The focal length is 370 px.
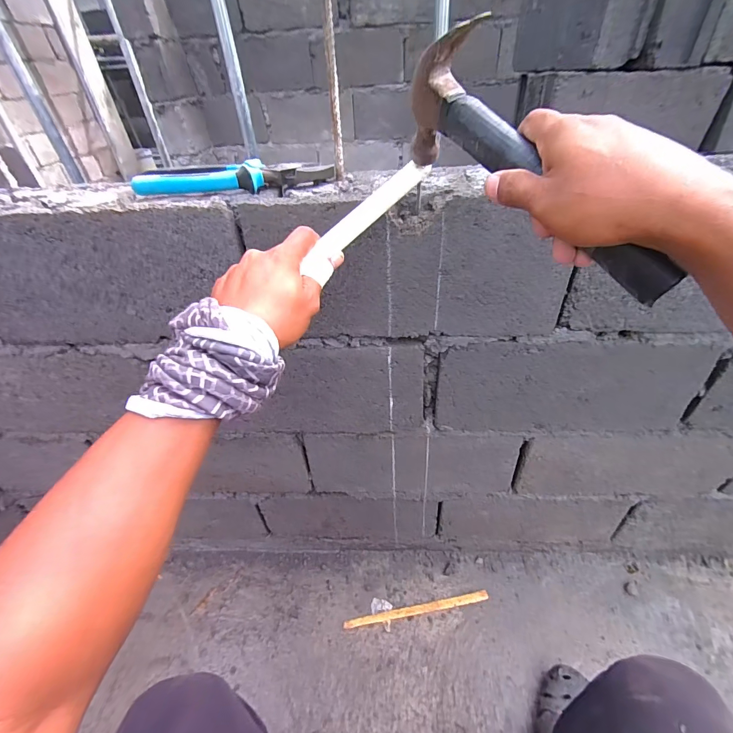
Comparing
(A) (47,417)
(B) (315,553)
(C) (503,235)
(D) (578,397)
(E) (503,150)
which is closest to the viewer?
(E) (503,150)

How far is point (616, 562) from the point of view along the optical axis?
0.899 meters

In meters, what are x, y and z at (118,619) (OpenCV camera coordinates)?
(-0.148, 0.151, 0.225)

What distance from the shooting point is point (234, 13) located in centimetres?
161.0

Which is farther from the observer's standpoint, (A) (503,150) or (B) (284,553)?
(B) (284,553)

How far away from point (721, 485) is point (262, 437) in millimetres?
909

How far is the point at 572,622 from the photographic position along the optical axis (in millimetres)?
816

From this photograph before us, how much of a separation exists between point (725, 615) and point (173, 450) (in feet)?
3.965

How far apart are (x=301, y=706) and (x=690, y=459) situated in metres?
0.889

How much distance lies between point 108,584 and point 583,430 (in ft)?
2.204

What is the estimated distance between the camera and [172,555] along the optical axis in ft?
3.228

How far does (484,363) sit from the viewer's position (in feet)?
1.817

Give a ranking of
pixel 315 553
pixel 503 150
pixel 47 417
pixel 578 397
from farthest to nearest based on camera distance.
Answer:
pixel 315 553 → pixel 47 417 → pixel 578 397 → pixel 503 150

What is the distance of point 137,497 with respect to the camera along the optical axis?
0.238m

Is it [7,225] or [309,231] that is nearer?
[309,231]

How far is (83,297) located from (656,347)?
2.601 feet

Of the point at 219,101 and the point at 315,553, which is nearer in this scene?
the point at 315,553

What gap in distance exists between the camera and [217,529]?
931 millimetres

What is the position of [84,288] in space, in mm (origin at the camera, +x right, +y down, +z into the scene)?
(-378, -104, 508)

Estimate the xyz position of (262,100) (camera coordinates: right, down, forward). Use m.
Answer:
(-0.501, -1.284, 1.814)

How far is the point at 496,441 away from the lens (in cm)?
66.7

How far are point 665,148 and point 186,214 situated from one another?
1.450 ft

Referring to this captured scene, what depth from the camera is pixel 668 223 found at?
0.191 meters
